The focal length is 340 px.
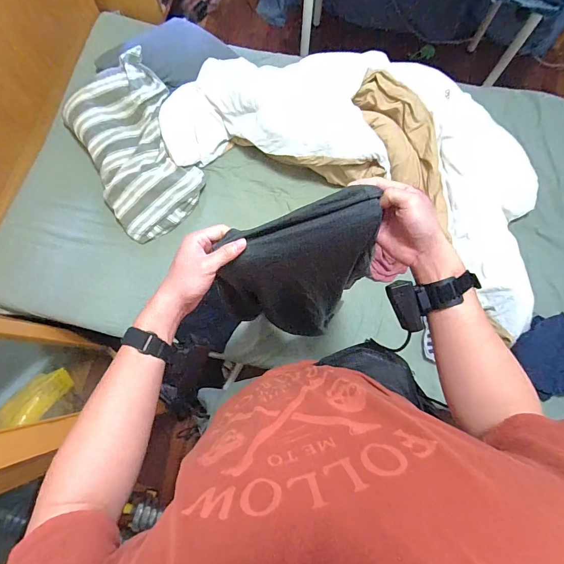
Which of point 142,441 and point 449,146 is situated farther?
point 449,146

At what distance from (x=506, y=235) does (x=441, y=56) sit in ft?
5.493

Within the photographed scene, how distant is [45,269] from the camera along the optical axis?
3.946ft

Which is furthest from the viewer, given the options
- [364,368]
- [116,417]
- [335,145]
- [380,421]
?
[335,145]

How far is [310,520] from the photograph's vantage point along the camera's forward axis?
22.6 centimetres

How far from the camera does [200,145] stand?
128.6 cm

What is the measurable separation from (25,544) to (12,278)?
115.9 centimetres

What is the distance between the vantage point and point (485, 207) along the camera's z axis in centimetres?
117.7

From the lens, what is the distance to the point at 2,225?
119.0 cm

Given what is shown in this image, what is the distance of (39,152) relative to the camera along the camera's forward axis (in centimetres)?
131.2

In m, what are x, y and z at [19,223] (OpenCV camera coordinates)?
(-0.921, -0.206, 1.202)

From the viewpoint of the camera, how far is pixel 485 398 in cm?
41.5

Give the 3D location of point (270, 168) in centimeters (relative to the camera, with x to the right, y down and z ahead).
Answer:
(-4.7, -44.2, 133.2)

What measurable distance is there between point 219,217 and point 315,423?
40.54 inches

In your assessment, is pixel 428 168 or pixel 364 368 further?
pixel 428 168

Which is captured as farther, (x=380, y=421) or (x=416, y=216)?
(x=416, y=216)

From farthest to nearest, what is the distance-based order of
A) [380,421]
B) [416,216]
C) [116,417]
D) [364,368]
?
[364,368] → [416,216] → [116,417] → [380,421]

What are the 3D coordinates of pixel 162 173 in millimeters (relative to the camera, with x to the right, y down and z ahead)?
(-417, -379, 1196)

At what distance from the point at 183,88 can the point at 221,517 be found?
1.349 metres

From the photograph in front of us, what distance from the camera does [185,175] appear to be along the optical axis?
122.5 centimetres

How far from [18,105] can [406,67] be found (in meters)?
1.408

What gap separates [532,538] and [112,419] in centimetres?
38.3

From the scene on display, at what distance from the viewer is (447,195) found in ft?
3.880
